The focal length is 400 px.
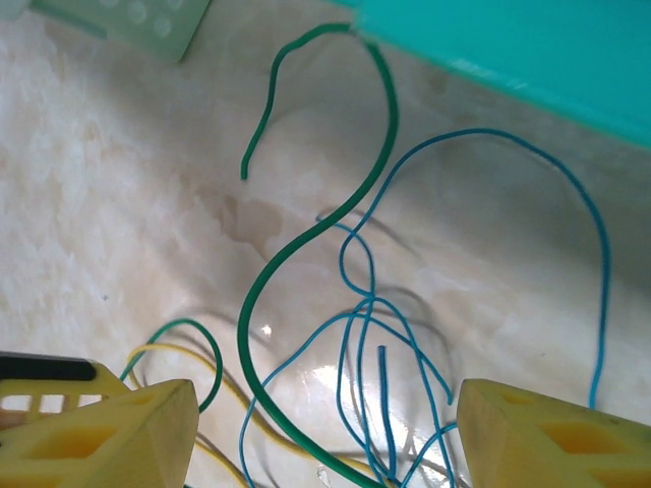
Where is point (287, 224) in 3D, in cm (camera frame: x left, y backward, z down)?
(1.9, -19.6, -1.2)

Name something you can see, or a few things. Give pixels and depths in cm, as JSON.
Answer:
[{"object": "teal basket", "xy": [528, 56], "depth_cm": 5.5}]

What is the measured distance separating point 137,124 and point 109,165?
0.116ft

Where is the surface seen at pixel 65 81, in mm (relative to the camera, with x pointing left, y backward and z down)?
(184, -279, -118)

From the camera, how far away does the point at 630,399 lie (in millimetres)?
135

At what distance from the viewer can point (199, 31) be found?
22.1cm

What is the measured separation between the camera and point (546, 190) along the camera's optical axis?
14.6cm

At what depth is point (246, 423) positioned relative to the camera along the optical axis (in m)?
0.21

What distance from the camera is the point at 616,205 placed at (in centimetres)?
13.6

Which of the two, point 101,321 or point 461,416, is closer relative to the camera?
point 461,416

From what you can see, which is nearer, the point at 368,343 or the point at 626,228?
the point at 626,228

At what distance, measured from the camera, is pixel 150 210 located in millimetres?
240

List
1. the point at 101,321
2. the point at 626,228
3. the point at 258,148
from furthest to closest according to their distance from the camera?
the point at 101,321 → the point at 258,148 → the point at 626,228

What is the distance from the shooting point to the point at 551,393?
14.5cm

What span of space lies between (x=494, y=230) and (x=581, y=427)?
0.09 m

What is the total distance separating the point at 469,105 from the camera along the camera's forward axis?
0.517 feet

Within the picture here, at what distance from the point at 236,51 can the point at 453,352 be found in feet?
0.60

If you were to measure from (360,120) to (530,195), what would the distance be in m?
0.08
